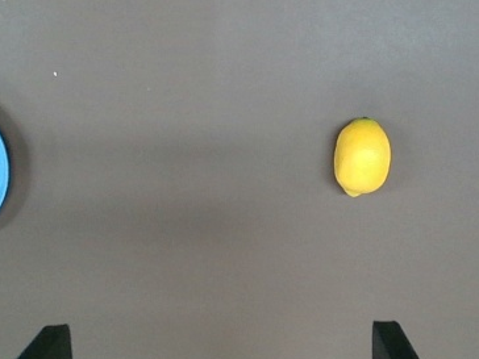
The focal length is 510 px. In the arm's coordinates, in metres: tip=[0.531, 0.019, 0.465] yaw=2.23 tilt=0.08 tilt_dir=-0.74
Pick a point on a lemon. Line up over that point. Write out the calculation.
Lemon: at (362, 150)
Spot straight below the gripper: (273, 146)
Error right in the picture ≈ 0.100 m
Error up in the picture ≈ 0.001 m
Picture right, in the arm's axes = (cos(yaw), sin(yaw)) = (cos(2.23), sin(2.23)) = (-0.612, 0.790)
Picture up, in the arm's axes = (-sin(yaw), cos(yaw)) = (-0.790, -0.612)
Move = error right × picture right + error up × picture up = 0.100 × (-0.612, 0.790) + 0.001 × (-0.790, -0.612) = (-0.062, 0.078) m
Target = tip + move = (0.531, 0.019) + (-0.062, 0.078) = (0.469, 0.097) m
Length of the move = √((-0.062)² + 0.078²) = 0.100 m
Already lined up (within 0.02 m)? 0.100 ≥ 0.02, so no
